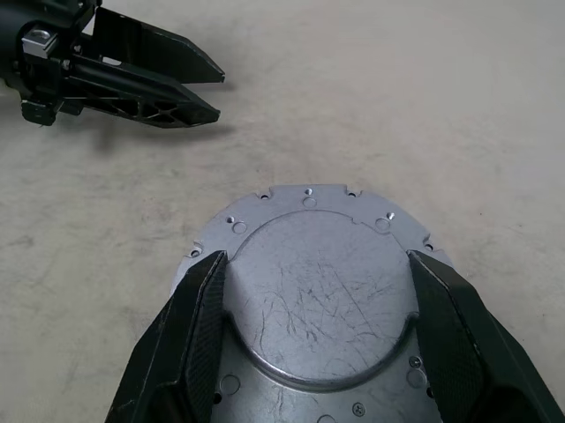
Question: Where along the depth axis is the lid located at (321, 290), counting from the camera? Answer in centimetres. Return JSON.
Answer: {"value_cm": 10.0}

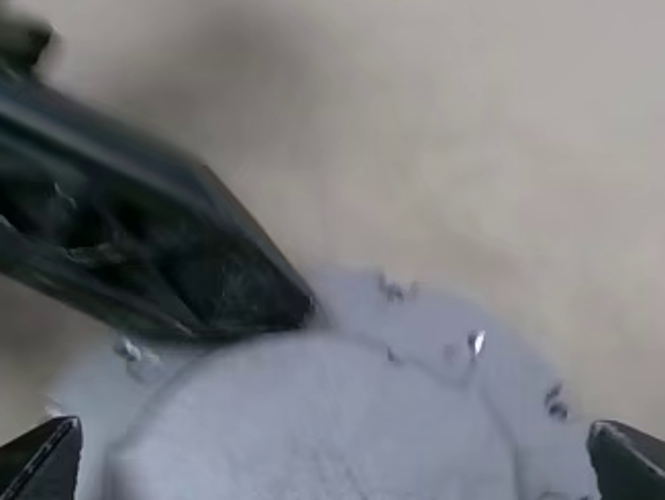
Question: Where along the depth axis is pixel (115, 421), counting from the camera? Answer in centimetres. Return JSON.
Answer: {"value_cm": 11.9}

